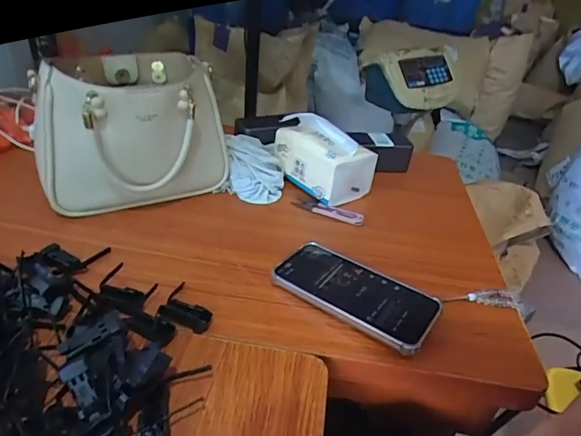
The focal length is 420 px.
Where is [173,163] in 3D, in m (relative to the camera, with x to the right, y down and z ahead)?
(-0.145, -0.068, 0.530)

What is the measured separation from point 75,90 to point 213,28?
88.7 centimetres

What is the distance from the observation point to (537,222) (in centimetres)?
110.8

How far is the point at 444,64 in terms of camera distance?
1052 mm

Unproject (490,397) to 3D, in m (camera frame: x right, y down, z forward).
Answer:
(0.183, 0.165, 0.390)

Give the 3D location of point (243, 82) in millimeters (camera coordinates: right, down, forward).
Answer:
(-156, -455, 1421)

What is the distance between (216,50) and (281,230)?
37.80 inches

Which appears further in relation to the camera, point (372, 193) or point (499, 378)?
point (372, 193)

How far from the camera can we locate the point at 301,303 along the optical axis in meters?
0.440

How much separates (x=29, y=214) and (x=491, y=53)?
192.6 cm

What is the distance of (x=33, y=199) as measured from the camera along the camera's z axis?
538 millimetres

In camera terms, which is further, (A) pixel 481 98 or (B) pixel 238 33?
(A) pixel 481 98

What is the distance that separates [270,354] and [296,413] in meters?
0.060

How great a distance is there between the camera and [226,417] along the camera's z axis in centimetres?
33.1

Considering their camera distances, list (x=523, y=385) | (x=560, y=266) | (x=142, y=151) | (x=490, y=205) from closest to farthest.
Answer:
(x=523, y=385)
(x=142, y=151)
(x=490, y=205)
(x=560, y=266)

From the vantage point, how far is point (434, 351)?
40.8 centimetres

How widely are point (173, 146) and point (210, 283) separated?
18.2cm

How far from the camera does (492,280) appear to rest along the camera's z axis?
49.7cm

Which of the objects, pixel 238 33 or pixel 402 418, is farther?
pixel 238 33

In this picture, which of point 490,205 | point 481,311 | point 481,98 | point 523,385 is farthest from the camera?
point 481,98

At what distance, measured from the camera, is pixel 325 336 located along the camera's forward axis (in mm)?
411

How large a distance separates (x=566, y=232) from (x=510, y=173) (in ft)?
2.232

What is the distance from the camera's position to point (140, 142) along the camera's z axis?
1.632 ft
